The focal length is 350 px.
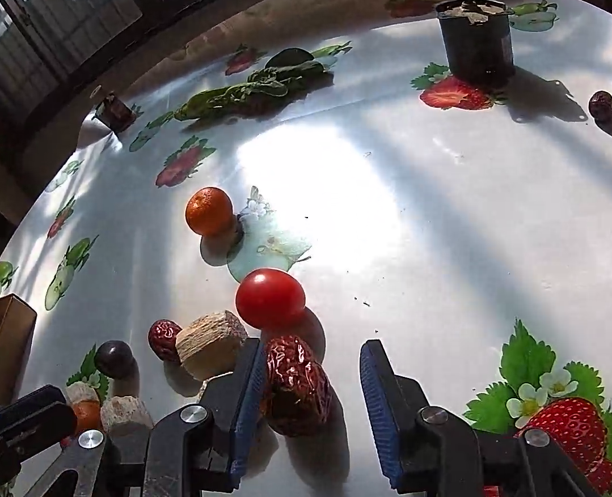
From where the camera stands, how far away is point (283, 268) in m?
0.19

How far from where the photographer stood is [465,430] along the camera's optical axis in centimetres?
6.8

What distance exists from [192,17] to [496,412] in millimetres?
1345

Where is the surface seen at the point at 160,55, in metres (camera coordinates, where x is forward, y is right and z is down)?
(1.115, -0.561, -0.751)

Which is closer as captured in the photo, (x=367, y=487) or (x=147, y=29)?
(x=367, y=487)

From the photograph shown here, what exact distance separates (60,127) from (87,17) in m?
0.58

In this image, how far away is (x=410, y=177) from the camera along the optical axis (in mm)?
196

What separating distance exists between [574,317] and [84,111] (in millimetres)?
1799

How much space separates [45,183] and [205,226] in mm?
2126

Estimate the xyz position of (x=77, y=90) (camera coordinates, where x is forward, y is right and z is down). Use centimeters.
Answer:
(122.7, -104.9, -73.4)

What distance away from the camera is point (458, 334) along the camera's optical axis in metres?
0.13

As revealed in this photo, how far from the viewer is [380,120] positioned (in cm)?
24.4

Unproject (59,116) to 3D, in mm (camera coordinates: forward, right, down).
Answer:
(1321, -1225, -665)

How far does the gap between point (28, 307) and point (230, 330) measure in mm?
300

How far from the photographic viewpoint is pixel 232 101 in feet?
1.16

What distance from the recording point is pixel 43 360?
24.2cm

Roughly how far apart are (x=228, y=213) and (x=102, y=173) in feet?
1.16

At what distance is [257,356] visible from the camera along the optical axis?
10.9 centimetres

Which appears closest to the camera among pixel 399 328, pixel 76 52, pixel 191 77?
pixel 399 328

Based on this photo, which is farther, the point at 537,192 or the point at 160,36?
the point at 160,36

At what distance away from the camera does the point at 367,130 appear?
24.3cm

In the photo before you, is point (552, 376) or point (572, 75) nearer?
point (552, 376)

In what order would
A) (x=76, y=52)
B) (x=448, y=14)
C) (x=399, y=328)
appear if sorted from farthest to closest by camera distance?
(x=76, y=52) > (x=448, y=14) > (x=399, y=328)
